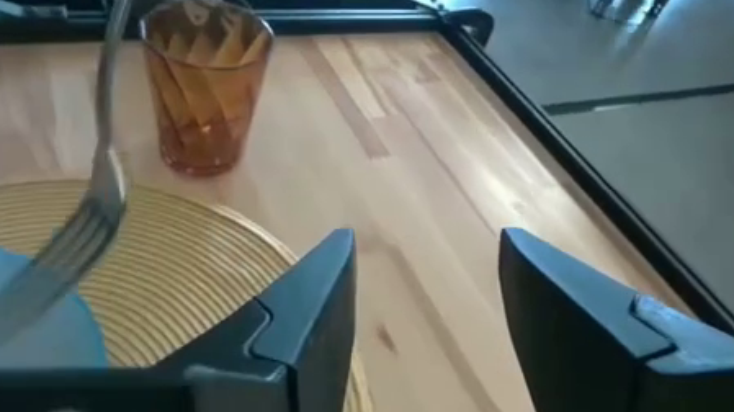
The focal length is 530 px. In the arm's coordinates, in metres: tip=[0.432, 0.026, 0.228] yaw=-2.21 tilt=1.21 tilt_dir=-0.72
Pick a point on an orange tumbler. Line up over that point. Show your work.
Orange tumbler: pixel (203, 89)
Where the gripper would land: below the image
Error right in the image: about -0.109 m
Error up in the image: about 0.232 m
Image right, in the arm's axes = (cos(yaw), sin(yaw)) = (cos(-2.21), sin(-2.21)) = (-0.597, -0.803)
Image up, in the arm's axes = (-sin(yaw), cos(yaw)) = (0.803, -0.597)
Move = error right * image right + error up * image up = -0.109 * (-0.597, -0.803) + 0.232 * (0.803, -0.597) = (0.251, -0.051) m
Target = tip + move = (0.432, 0.026) + (0.251, -0.051) = (0.683, -0.025) m
Length of the move = sqrt(0.251^2 + (-0.051)^2) = 0.256 m
Lined up before the move (within 0.02 m)? 0.256 >= 0.02, so no
